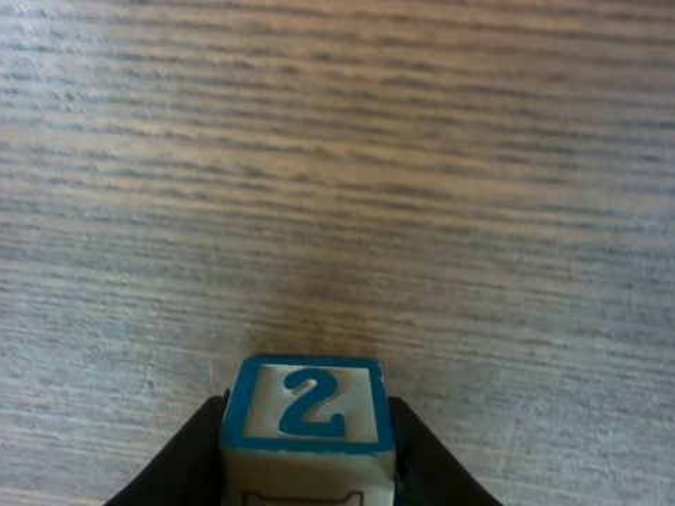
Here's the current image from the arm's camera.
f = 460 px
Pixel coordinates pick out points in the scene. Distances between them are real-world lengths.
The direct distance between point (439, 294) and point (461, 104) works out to 0.037m.
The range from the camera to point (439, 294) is 0.095m.
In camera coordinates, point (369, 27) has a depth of 0.080m.
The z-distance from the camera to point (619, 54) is 0.081m.
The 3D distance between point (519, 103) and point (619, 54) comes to 0.018m.
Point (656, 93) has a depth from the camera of 0.083m.
